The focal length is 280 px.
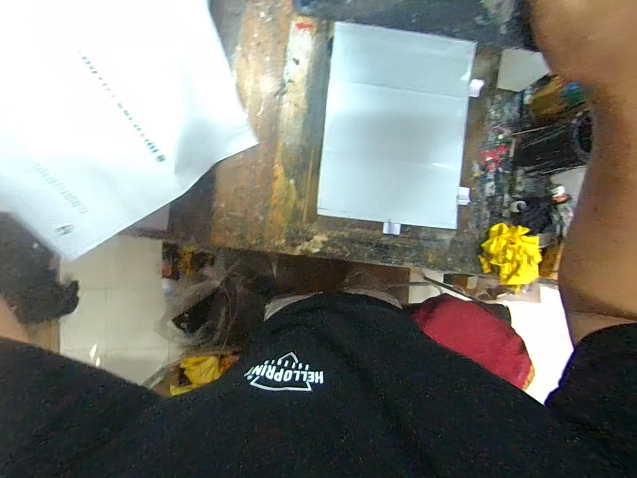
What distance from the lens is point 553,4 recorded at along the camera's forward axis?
0.179 meters

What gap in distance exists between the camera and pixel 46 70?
428mm

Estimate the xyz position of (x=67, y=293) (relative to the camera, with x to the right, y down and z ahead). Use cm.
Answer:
(-125.5, 27.2, 141.1)

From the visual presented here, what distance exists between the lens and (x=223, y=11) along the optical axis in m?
0.639

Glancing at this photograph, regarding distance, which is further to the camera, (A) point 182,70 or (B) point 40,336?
(B) point 40,336

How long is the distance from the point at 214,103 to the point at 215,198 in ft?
0.657

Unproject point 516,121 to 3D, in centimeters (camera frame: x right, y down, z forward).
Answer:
(47.3, -28.1, 67.3)

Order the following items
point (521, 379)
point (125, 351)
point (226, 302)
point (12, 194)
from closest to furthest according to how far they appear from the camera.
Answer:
point (12, 194) < point (521, 379) < point (226, 302) < point (125, 351)

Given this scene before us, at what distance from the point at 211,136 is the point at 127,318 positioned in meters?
1.394

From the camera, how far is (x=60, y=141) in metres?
0.447

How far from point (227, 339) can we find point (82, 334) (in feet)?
2.561

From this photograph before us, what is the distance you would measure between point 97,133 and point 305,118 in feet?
1.319

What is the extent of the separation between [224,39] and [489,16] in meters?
0.627

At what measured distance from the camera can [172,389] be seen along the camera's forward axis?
4.344 feet

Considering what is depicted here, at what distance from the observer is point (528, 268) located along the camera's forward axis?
645 millimetres

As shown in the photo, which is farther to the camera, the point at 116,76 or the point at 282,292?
the point at 282,292

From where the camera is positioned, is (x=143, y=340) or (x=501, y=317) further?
(x=143, y=340)

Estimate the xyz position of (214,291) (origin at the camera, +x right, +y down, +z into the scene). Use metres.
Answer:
(-0.493, 0.252, 1.342)

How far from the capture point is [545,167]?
615 millimetres

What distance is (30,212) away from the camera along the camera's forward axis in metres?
0.446

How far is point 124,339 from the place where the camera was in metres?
1.501

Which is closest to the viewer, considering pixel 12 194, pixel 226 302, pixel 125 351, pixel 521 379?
pixel 12 194

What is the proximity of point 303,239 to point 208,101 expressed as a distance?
0.344 m
